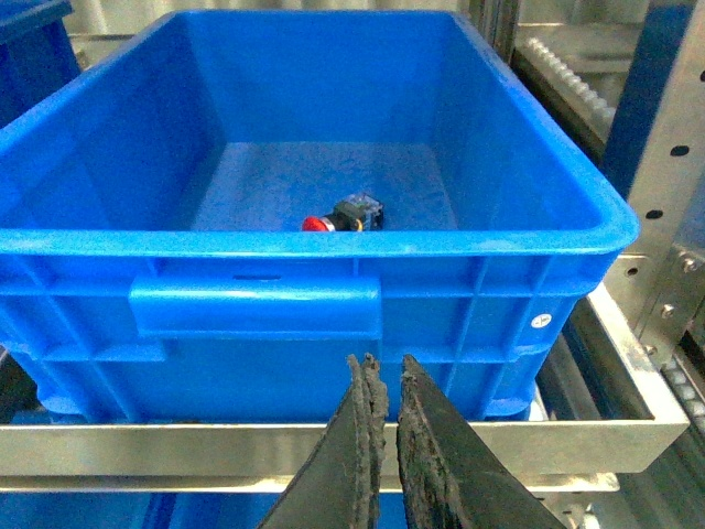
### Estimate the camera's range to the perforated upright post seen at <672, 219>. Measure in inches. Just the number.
13.8

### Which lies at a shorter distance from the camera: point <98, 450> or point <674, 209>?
point <98, 450>

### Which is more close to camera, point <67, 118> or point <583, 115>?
point <67, 118>

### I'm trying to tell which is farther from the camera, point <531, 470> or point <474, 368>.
point <531, 470>

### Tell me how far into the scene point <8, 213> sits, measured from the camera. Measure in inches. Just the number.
9.3

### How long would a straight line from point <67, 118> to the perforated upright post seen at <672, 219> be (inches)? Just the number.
17.9

